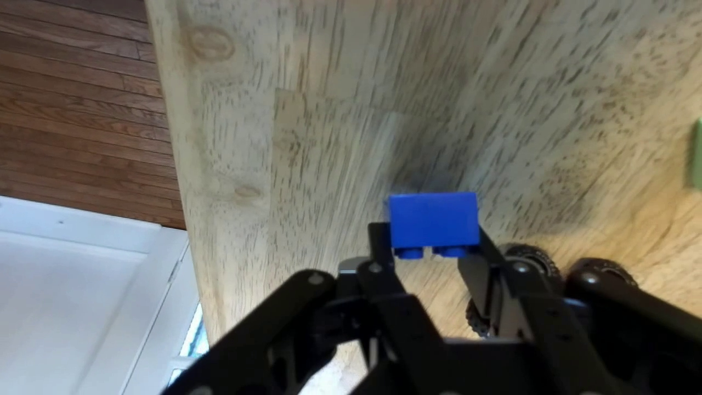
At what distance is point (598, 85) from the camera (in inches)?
5.29

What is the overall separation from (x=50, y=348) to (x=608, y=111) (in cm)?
172.4

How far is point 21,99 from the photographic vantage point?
132.7cm

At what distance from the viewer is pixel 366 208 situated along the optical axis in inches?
7.33

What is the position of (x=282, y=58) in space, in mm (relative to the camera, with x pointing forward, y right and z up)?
(134, -24, 47)

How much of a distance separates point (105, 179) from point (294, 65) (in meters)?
1.75

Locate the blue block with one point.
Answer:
[435, 219]

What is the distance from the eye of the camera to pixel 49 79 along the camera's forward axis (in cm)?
126.0

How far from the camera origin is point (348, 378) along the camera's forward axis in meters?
0.35

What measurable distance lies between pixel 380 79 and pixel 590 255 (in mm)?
141

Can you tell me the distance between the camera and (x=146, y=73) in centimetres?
122.0

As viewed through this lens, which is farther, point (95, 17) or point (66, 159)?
point (66, 159)

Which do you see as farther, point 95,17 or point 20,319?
point 20,319

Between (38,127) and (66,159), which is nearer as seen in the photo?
(38,127)

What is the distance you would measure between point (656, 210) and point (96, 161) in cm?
175.1

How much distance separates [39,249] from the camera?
1.61 meters

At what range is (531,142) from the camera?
15.3 cm

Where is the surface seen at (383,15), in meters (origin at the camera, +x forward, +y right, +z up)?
(0.122, 0.009, 0.056)
